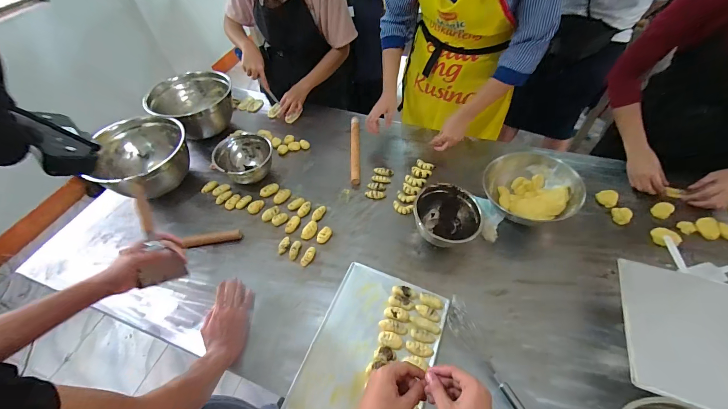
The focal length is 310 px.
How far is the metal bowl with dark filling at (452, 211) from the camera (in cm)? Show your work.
Opposite edges: (413, 215), (482, 215)
Actual size ≈ 18.1 cm
Size in pixels = 482 - 413 = 69 px
Depth = focal length * actual size / size in pixels = 310 * 18.1 / 69 = 81.3 cm
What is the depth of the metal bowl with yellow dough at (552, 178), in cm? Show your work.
Opposite edges: (483, 187), (585, 187)
Actual size ≈ 27.8 cm
Size in pixels = 585 - 483 = 102 px
Depth = focal length * actual size / size in pixels = 310 * 27.8 / 102 = 84.5 cm
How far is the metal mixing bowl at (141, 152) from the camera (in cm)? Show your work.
Opposite edges: (81, 175), (186, 175)
Actual size ≈ 31.6 cm
Size in pixels = 186 - 81 = 105 px
Depth = focal length * actual size / size in pixels = 310 * 31.6 / 105 = 93.3 cm
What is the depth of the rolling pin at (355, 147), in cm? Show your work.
Opposite edges: (355, 116), (354, 187)
Actual size ≈ 24.2 cm
Size in pixels = sqrt((355 - 354)^2 + (187 - 116)^2) = 71 px
Depth = focal length * actual size / size in pixels = 310 * 24.2 / 71 = 105.7 cm
